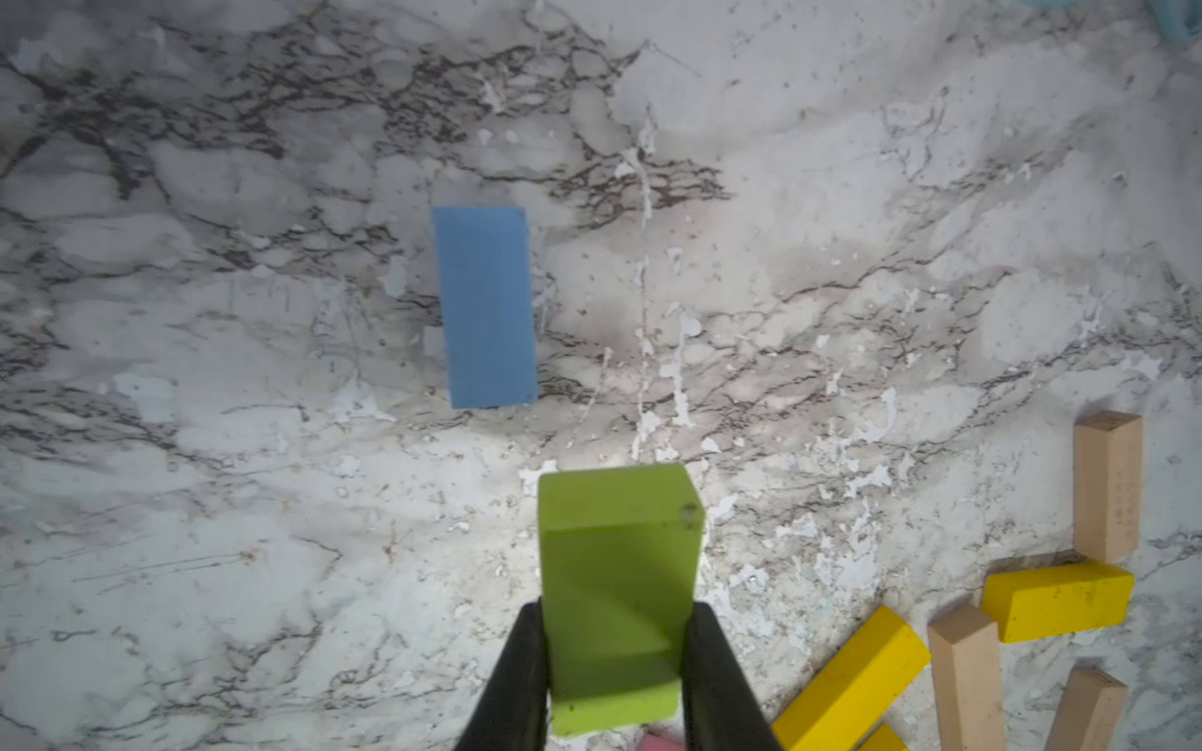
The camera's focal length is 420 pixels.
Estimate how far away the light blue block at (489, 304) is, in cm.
13.1
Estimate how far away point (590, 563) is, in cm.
7.5
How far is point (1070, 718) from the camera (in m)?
0.263
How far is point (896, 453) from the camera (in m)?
0.205
